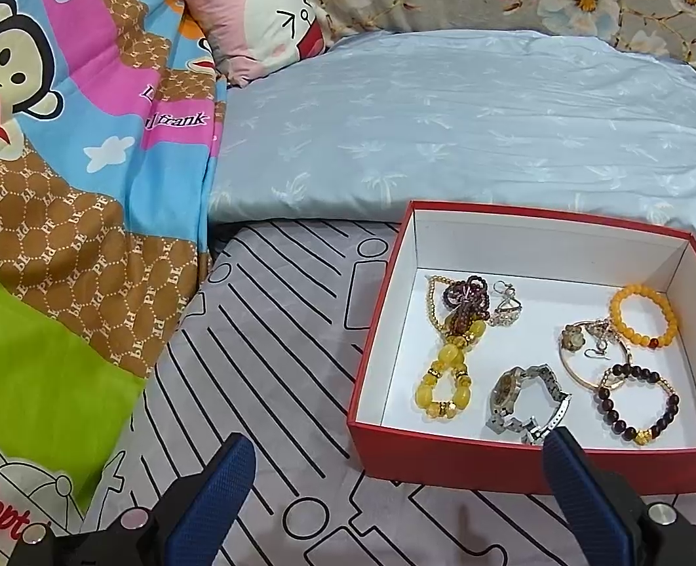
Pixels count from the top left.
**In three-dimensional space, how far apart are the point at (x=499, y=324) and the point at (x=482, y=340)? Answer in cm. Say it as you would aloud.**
two centimetres

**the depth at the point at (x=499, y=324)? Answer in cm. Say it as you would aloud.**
twenty-seven centimetres

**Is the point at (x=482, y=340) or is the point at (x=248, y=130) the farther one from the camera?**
the point at (x=248, y=130)

